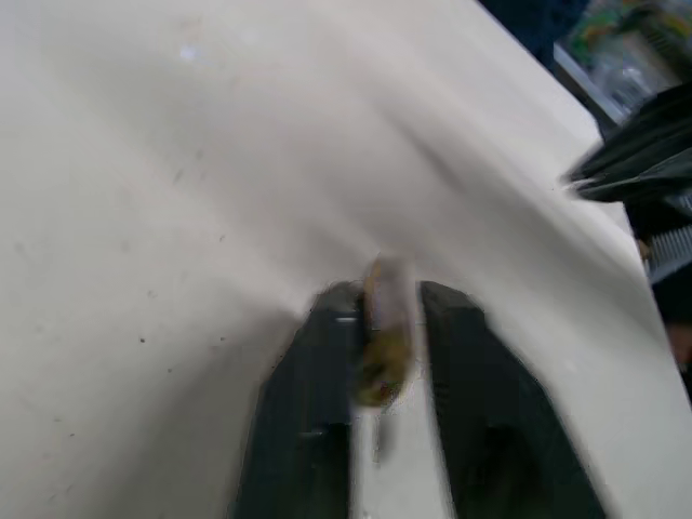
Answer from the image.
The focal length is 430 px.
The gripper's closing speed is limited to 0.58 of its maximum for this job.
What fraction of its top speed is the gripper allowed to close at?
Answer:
It may close at up to 0.58 of its maximum speed.
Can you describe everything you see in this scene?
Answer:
Two dark gripper fingers reach in from the bottom of the frame and close around a small, blurry item that is pale on top and yellowish-brown below. Behind them is a whitish surface with scattered dark specks and soft shadows. Past its edge at the upper right there is a blurry jumble of things, including something black and pointed.
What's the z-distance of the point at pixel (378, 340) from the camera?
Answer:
8.3 centimetres or so.
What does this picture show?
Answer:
It shows a close-up of a dark two-fingered gripper with a small, blurry pale and brownish object between its tips, over a speckled whitish surface.
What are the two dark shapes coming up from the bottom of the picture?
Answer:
They are the fingers of the gripper.
